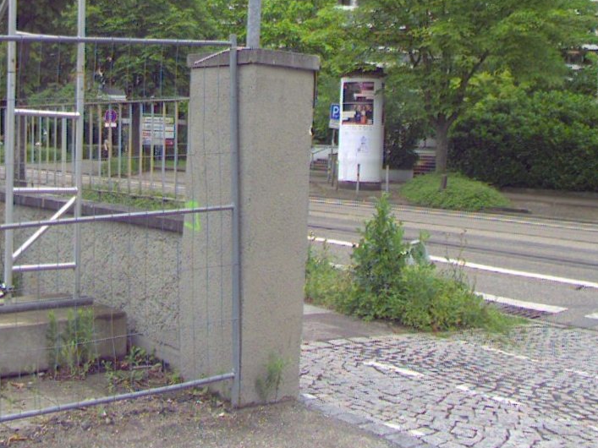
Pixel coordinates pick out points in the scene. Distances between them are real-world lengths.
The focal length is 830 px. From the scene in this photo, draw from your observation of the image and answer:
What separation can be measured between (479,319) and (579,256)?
17.3 ft

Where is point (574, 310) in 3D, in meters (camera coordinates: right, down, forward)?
(2.76, 0.83, 9.62)

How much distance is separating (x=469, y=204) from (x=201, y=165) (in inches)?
772

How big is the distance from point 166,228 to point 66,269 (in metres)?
0.93

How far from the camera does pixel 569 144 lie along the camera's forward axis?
30670mm

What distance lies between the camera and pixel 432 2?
2691 cm

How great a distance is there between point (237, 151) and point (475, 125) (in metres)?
29.2

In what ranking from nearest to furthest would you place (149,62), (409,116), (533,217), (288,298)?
(288,298)
(533,217)
(409,116)
(149,62)

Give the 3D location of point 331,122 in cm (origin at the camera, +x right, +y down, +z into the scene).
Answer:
(130, -429, 3756)

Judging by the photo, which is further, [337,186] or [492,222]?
[337,186]

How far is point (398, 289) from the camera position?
8.43 meters

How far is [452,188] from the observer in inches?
1004

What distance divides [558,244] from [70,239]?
10377 mm

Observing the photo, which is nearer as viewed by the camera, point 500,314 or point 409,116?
point 500,314

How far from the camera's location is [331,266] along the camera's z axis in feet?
34.9

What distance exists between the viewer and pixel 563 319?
9.07 metres

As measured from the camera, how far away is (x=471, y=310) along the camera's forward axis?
8.70 m

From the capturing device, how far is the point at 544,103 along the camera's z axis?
111 feet

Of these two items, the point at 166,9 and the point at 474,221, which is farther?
the point at 166,9

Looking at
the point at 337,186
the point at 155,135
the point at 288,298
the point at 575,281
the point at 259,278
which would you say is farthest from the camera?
the point at 337,186

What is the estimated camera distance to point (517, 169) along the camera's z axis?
32.0 metres

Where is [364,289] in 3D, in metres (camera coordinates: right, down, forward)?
(0.57, 0.59, 8.38)

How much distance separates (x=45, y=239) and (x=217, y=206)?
2265mm
